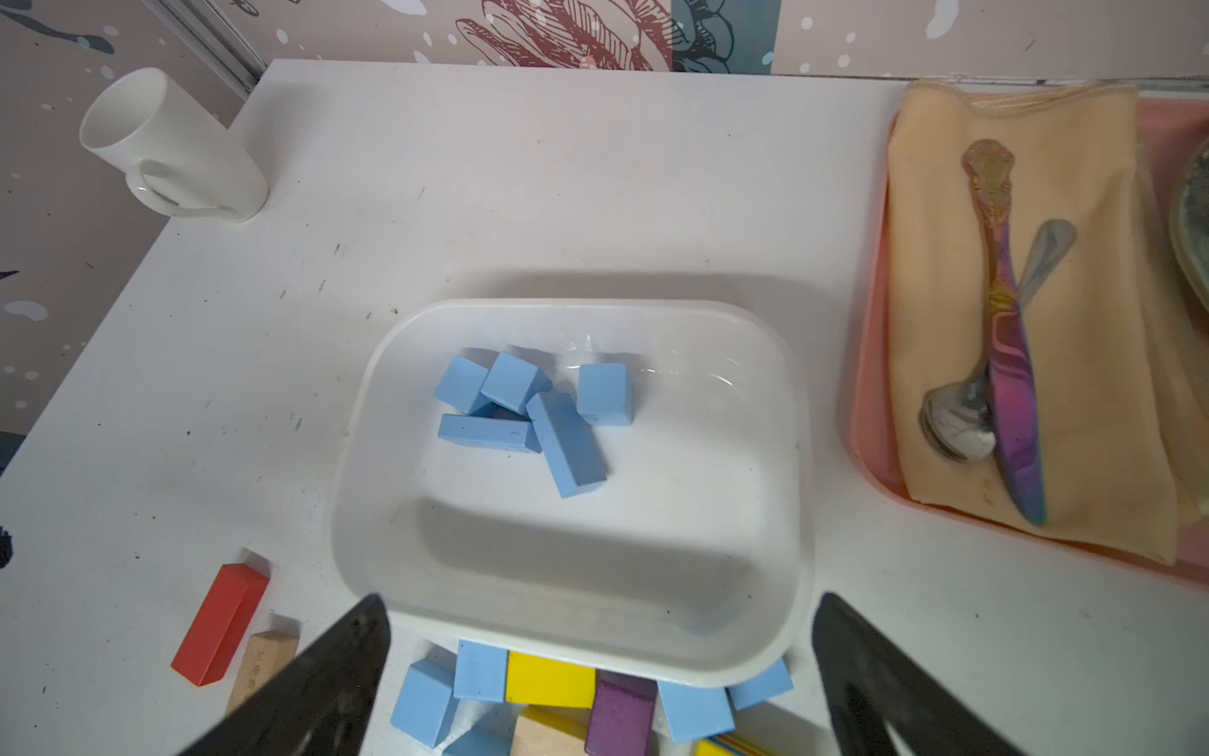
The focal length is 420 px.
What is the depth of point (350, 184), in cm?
40.9
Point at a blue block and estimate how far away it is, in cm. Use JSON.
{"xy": [564, 434], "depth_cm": 25.7}
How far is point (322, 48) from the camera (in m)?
0.49
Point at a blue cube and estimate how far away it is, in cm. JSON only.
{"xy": [606, 384], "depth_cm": 25.6}
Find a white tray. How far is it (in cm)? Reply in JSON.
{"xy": [652, 576], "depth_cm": 24.5}
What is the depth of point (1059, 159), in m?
0.26
